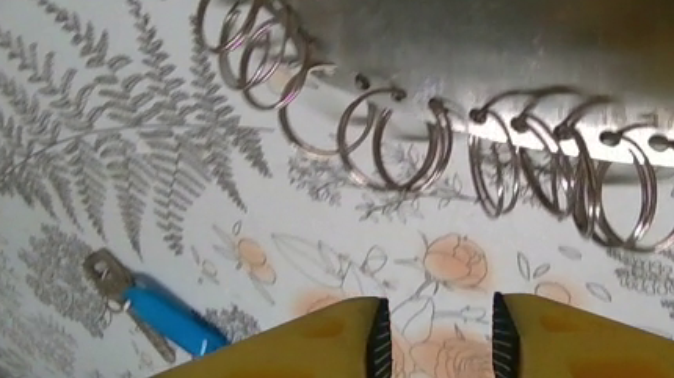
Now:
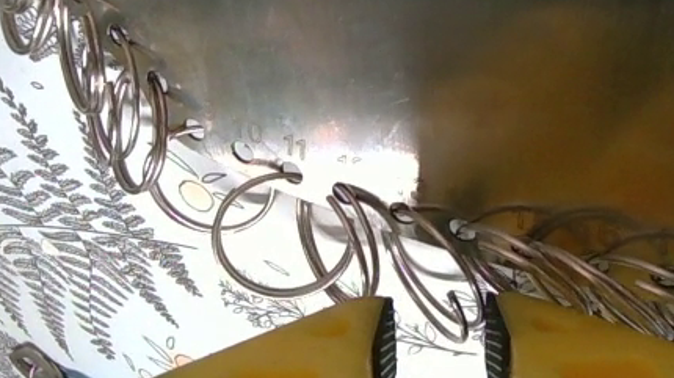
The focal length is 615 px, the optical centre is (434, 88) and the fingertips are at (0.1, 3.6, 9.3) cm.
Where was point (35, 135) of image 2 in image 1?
[152, 41]
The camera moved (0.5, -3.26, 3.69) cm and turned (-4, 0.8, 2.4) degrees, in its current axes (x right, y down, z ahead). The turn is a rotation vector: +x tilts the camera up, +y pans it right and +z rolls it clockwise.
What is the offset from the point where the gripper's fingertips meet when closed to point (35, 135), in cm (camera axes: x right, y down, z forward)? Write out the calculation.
Match in image 1: (152, 41)
Lens distortion: small
Without the rotation = (152, 41) rotated by (4, -0.8, -2.4) degrees = (137, 9)
Shift in y = 9 - 135 = -126 px
Pixels from centre = 9 - 88 = -79 px
Depth = (focal length * move down - pixels from centre * move ahead) / shift = (615 * (-3.26) - (-79) * 3.69) / (-126) = (-2004.9 - (-291.51)) / (-126) = -1713.39 / (-126) = 13.6 cm
Right of the camera: about -9.0 cm
Down from the camera: about 1.0 cm
Offset = (right, down, depth) - fingertips = (-9.0, 1.0, 13.6) - (0.1, 3.6, 9.3) = (-9.1, -2.6, 4.3) cm
Would closing now pinch that exact spot? no
